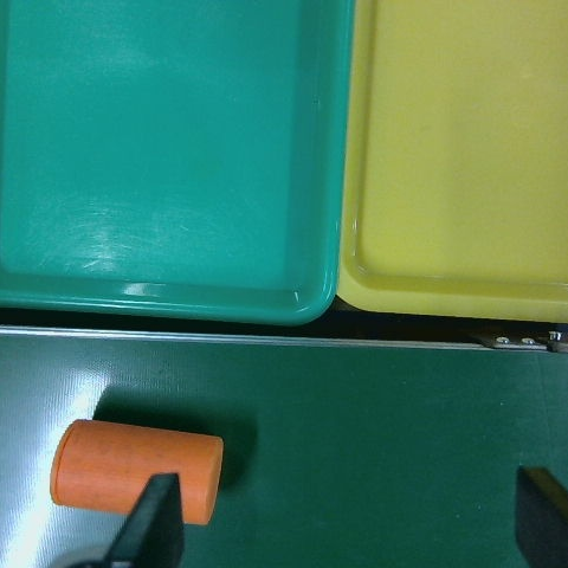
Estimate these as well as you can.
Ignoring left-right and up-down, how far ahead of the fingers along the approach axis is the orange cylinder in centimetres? About 12.0 centimeters along the axis.
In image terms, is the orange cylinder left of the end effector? yes
